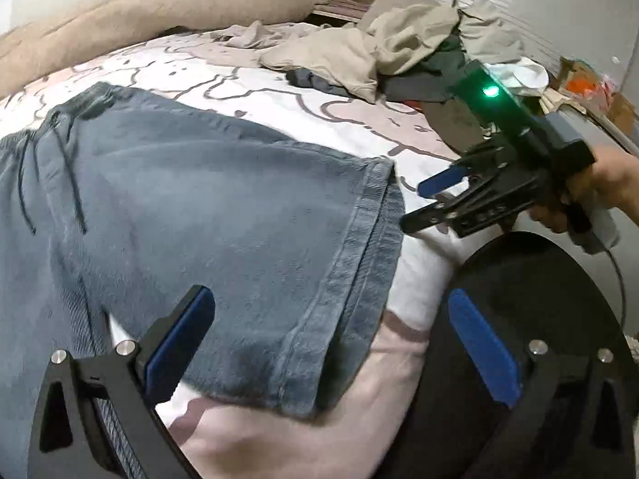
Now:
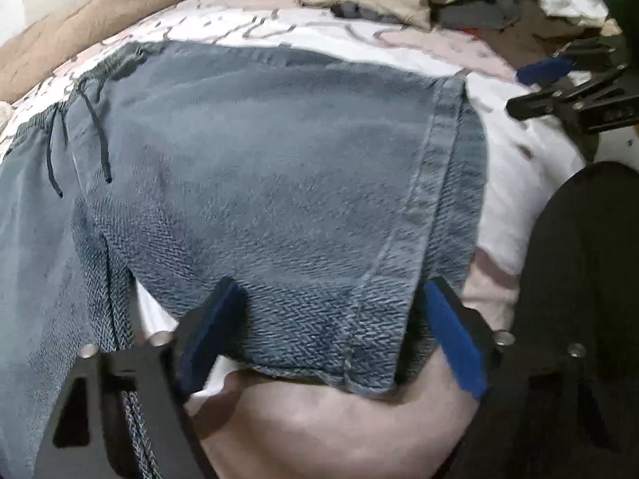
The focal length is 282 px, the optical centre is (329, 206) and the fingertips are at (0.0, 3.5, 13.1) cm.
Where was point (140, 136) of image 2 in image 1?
[110, 191]
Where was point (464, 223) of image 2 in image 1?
[375, 292]
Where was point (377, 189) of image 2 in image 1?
[307, 262]
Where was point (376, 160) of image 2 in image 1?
[309, 237]
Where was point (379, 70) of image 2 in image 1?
[319, 151]
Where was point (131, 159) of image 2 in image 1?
[103, 213]
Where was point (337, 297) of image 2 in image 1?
[272, 345]
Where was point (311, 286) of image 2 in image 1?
[253, 336]
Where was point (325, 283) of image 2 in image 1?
[264, 335]
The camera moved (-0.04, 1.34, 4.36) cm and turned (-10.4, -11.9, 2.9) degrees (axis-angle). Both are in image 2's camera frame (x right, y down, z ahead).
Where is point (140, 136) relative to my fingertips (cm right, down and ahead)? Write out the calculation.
In image 1: (110, 191)
Lens distortion: too large to triangulate
Estimated depth ≈ 19.6 cm
Right of the camera ≈ -16.2 cm
Down from the camera ≈ -6.0 cm
Offset = (right, down, depth) − fingertips = (-16.2, -6.0, 19.6) − (0.0, 3.5, 13.1) = (-16.2, -9.5, 6.5) cm
Between the fingers? no
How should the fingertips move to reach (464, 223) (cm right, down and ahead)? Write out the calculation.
In image 1: (375, 292)
Lens distortion: too large to triangulate
Estimated depth ≈ 14.8 cm
Right of the camera ≈ 7.7 cm
Down from the camera ≈ 1.0 cm
Offset = (right, down, depth) − fingertips = (7.7, 1.0, 14.8) − (0.0, 3.5, 13.1) = (7.7, -2.5, 1.7) cm
Between the fingers? no
